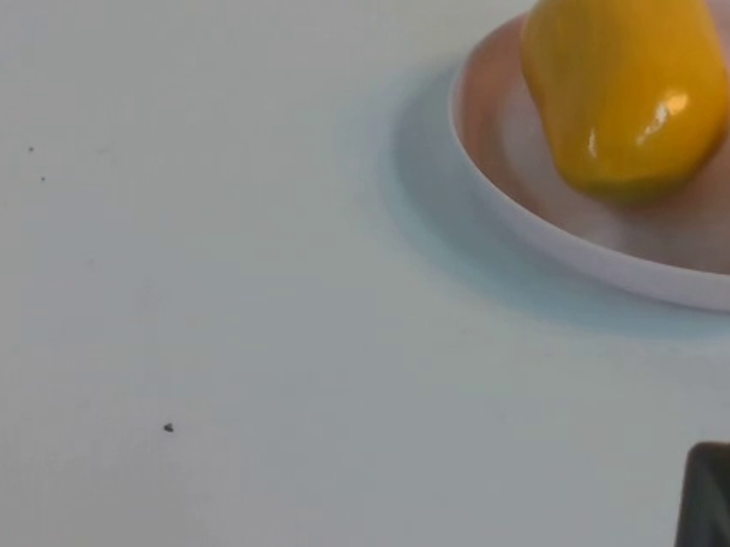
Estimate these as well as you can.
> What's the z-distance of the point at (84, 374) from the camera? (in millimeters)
Its depth is about 299 millimeters.
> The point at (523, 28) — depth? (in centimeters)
About 35.8 centimeters from the camera.
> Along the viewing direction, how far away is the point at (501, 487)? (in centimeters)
Around 26.2 centimeters.
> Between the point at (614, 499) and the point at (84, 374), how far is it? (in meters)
It's about 0.152 meters.
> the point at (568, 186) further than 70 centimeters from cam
No
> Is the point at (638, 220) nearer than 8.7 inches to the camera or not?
No
